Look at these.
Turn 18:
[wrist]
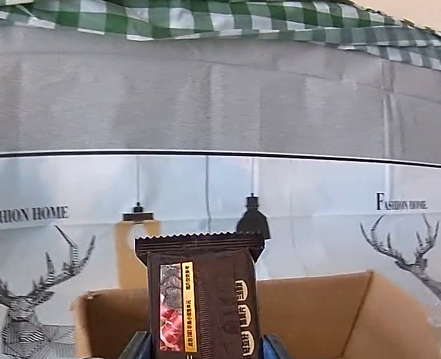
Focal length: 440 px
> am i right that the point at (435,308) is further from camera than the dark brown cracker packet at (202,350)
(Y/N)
Y.
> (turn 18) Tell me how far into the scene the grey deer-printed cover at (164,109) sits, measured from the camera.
57.7 cm.
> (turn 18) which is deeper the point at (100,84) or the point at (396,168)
The point at (396,168).
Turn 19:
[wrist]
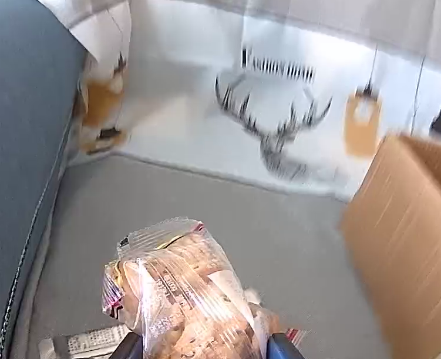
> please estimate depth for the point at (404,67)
67.3 cm.
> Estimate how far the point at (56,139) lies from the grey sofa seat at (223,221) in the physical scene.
18.7 cm.
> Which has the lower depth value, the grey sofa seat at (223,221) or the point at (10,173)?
The point at (10,173).
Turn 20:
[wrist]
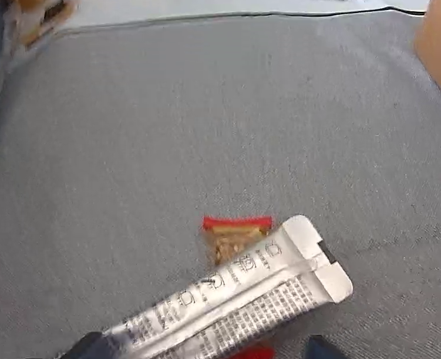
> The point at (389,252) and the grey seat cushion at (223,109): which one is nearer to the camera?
The point at (389,252).
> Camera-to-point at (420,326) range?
17.2 cm.
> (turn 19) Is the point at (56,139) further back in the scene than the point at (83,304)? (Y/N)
Y.
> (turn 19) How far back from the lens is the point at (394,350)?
34.2 cm.
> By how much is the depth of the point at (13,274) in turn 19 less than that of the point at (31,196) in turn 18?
25.1 cm.
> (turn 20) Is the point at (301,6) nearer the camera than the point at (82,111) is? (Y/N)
N.
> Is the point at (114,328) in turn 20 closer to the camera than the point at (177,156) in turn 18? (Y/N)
Y.
